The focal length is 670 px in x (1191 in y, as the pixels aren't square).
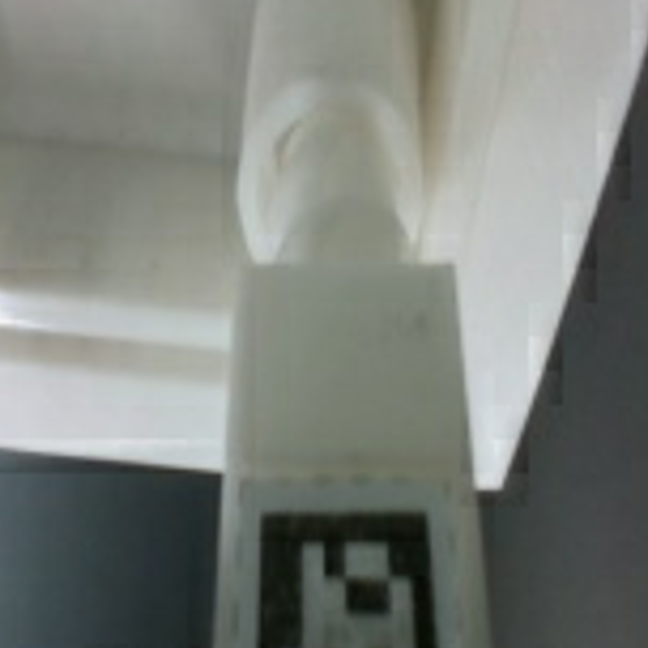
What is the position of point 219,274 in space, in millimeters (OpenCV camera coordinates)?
(-23, -6, 145)

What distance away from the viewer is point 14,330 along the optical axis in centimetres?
14.9

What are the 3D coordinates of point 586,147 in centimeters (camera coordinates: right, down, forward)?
(4.4, -1.7, 11.6)

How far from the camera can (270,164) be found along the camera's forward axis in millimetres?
115

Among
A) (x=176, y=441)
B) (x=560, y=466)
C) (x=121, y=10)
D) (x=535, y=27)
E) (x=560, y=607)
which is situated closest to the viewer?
(x=535, y=27)

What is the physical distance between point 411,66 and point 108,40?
6.4 cm

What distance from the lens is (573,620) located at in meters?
0.257

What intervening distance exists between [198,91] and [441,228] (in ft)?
0.188

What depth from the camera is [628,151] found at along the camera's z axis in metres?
0.156

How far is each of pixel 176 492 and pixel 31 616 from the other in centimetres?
9.1

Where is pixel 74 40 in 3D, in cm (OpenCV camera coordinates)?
(-5.3, -3.4, 14.3)

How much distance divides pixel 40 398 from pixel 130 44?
0.051 meters

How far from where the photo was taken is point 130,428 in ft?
0.525

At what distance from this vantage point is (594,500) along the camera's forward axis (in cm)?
22.1

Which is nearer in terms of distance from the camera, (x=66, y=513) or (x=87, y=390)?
(x=87, y=390)

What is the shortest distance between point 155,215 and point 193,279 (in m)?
0.014

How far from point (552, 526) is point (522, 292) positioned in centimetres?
11.1

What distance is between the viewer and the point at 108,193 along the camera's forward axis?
151 millimetres

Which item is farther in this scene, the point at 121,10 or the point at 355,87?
the point at 121,10

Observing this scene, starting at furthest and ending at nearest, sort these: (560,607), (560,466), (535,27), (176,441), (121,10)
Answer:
(560,607)
(560,466)
(176,441)
(121,10)
(535,27)

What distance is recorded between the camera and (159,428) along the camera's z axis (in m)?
0.160

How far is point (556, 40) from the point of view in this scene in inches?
4.22
